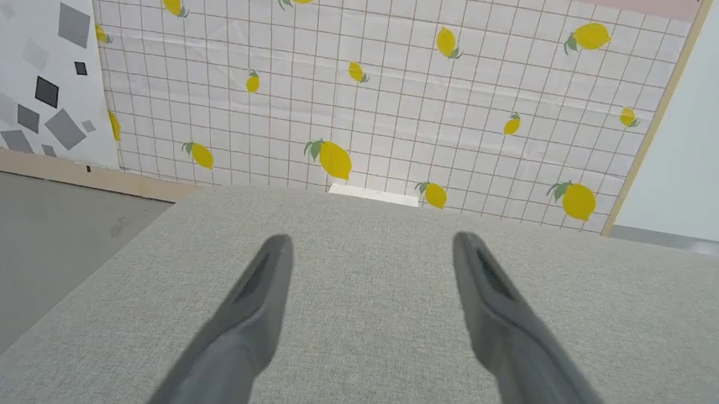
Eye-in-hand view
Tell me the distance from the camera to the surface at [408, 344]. About 27.7 centimetres.
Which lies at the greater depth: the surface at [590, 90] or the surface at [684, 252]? The surface at [590, 90] is farther.
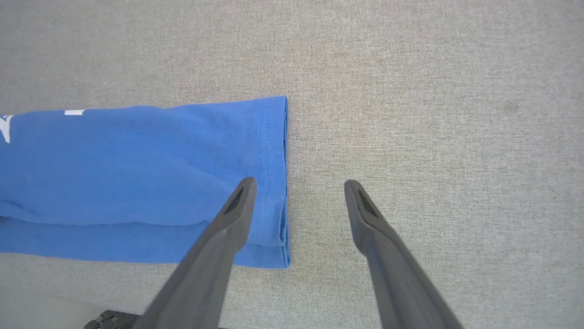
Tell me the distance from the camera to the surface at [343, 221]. About 16.5 centimetres.
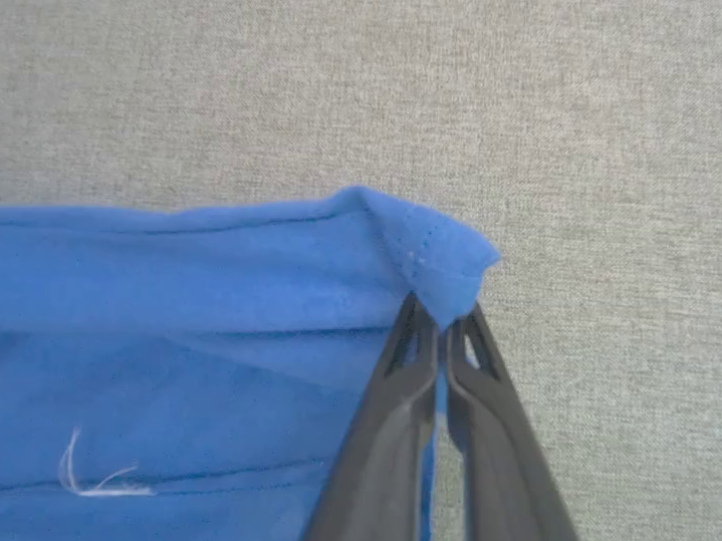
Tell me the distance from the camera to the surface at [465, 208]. About 15.4 centimetres.
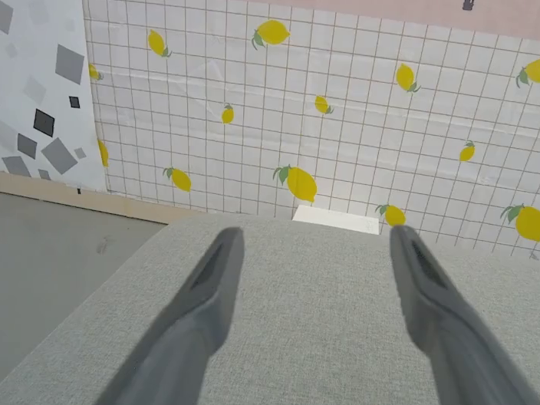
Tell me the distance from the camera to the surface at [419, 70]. About 79.8 centimetres.
